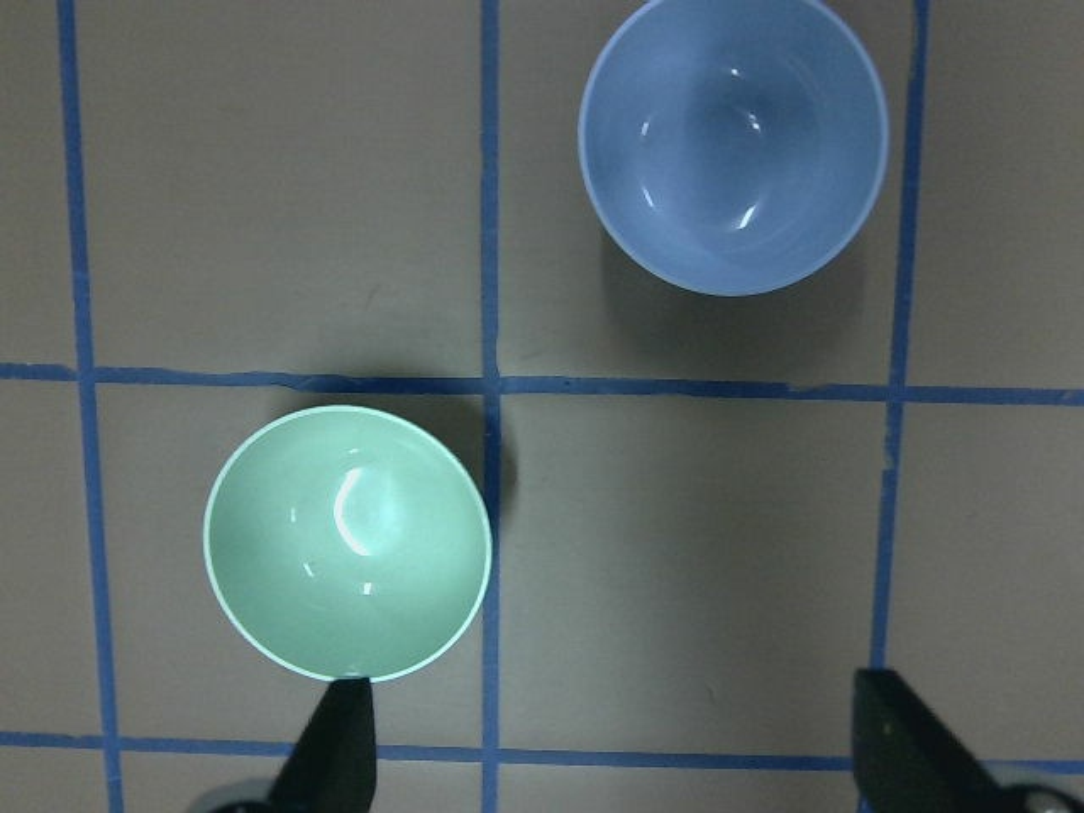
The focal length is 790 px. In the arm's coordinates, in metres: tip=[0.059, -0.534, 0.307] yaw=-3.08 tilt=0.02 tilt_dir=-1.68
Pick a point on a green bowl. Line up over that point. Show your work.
Green bowl: at (348, 542)
Where the gripper would land: (569, 456)
Offset right in the image ~ -0.135 m
Offset up in the image ~ -0.049 m
Image right, in the arm's axes = (cos(yaw), sin(yaw)) = (cos(-3.08), sin(-3.08)) = (-0.998, -0.062)
Image up, in the arm's axes = (-sin(yaw), cos(yaw)) = (0.062, -0.998)
Move = offset right * image right + offset up * image up = -0.135 * (-0.998, -0.062) + (-0.049) * (0.062, -0.998) = (0.132, 0.057) m
Target = tip + move = (0.059, -0.534) + (0.132, 0.057) = (0.191, -0.477) m
Length of the move = sqrt(0.132**2 + 0.057**2) = 0.144 m
Already lined up (within 0.02 m)? 0.144 >= 0.02, so no
